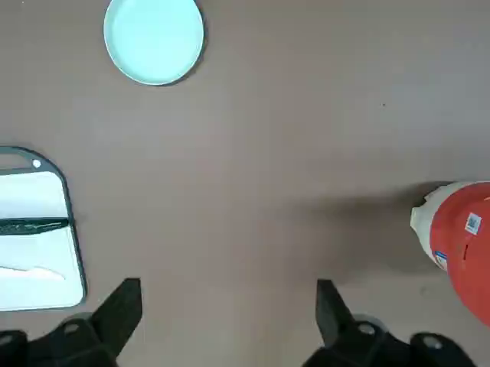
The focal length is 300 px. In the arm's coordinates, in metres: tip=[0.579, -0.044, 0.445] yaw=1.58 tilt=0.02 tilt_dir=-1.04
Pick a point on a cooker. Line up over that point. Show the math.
Cooker: at (459, 238)
Spot straight below the gripper: (250, 182)
Gap right in the image ~ 0.317 m
Gap up in the image ~ -0.065 m
Image right, in the arm's axes = (cos(yaw), sin(yaw)) = (cos(1.58), sin(1.58)) = (-0.009, 1.000)
Image up, in the arm's axes = (-sin(yaw), cos(yaw)) = (-1.000, -0.009)
Move = gap right * image right + gap up * image up = 0.317 * (-0.009, 1.000) + (-0.065) * (-1.000, -0.009) = (0.062, 0.318) m
Target = tip + move = (0.579, -0.044) + (0.062, 0.318) = (0.641, 0.274) m
Length of the move = sqrt(0.062**2 + 0.318**2) = 0.324 m
Lined up already (within 0.02 m)? 0.324 >= 0.02, so no
